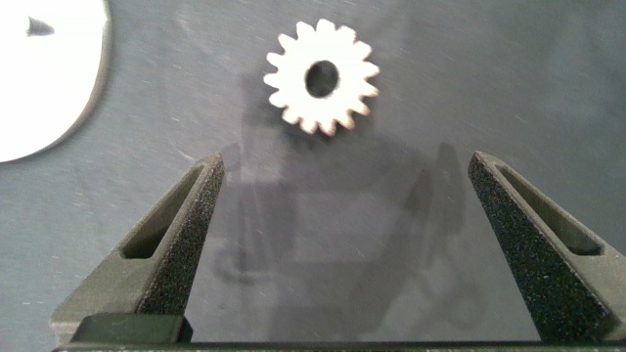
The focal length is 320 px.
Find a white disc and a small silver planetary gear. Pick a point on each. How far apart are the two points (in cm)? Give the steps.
White disc: at (55, 30), depth: about 13.2 cm
Small silver planetary gear: at (325, 71), depth: about 14.4 cm
Offset in the image plane: about 11.4 cm
Depth offset = 14.4 - 13.2 = 1.2 cm
Straight-line distance = sqrt(offset in the image plane^2 + depth offset^2) = sqrt(11.4^2 + 1.2^2) = 11.5 cm
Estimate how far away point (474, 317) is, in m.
0.181
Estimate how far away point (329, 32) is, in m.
0.117
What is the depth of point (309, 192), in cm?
16.0
